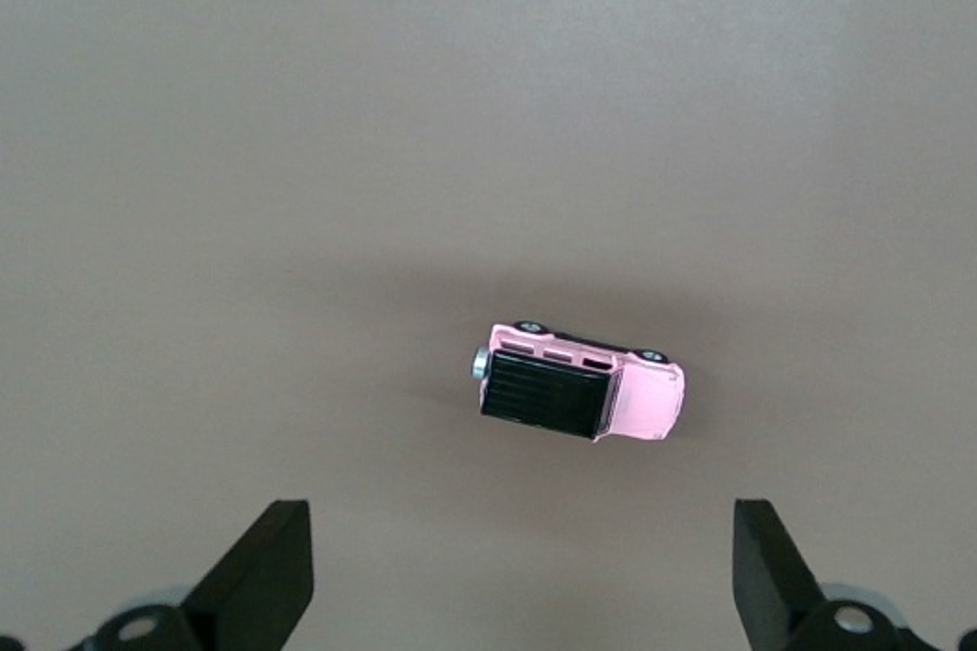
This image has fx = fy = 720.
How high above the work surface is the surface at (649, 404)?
Its height is 3 cm.
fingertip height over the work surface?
I'd estimate 30 cm.
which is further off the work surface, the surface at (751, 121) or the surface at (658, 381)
The surface at (658, 381) is higher.
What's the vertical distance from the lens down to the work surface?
It's 45 cm up.
